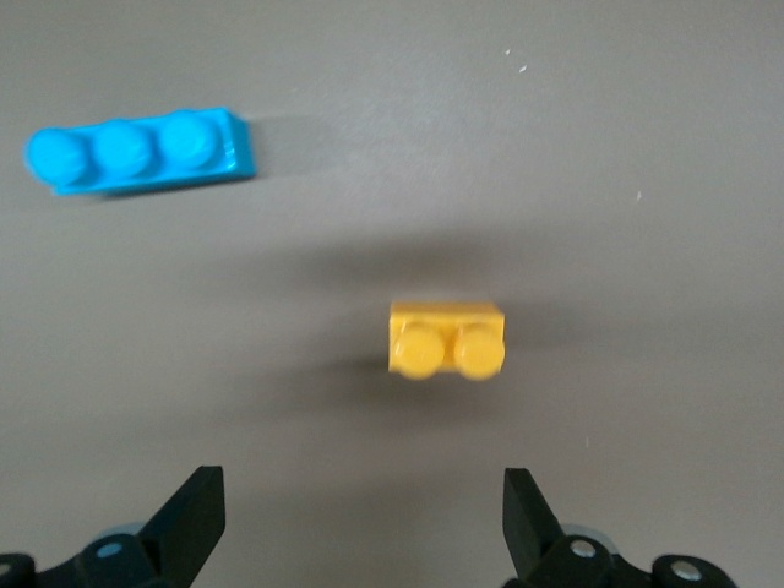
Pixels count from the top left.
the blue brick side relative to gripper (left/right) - Left
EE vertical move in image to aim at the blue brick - Up
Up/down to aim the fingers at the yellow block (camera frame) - Up
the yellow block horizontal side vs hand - Right
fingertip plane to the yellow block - 9.4cm
